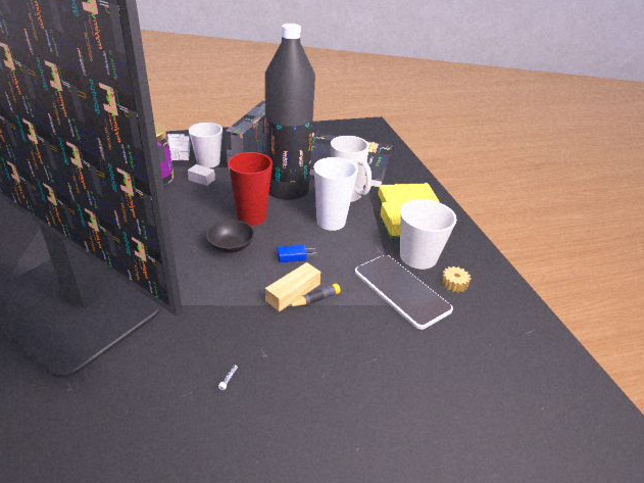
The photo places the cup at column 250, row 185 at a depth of 84 cm.
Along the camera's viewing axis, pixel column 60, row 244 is 64 cm out.
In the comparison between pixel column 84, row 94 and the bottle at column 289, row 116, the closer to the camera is pixel column 84, row 94.
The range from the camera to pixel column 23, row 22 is 41 cm.
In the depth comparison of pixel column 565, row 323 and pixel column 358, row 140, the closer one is pixel column 358, row 140.
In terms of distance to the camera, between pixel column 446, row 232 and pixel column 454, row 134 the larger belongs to pixel column 454, row 134.
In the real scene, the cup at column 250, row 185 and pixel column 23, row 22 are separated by 45 cm, point to point.
